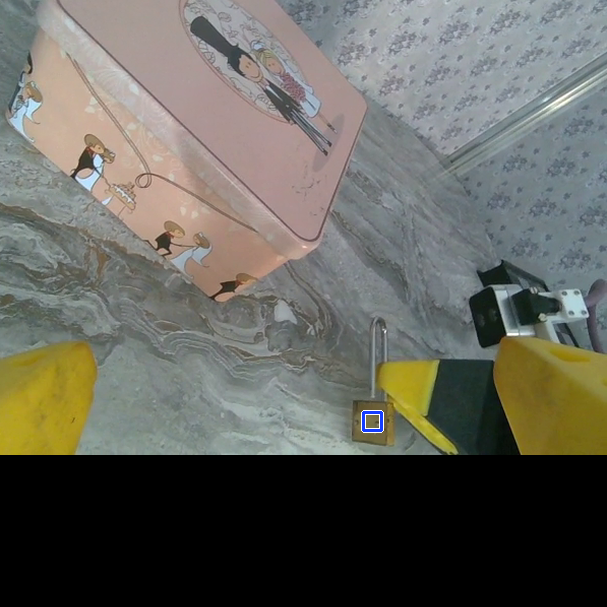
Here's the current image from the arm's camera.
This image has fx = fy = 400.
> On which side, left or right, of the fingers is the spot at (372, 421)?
right
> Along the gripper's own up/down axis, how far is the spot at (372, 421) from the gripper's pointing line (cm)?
16.8 down
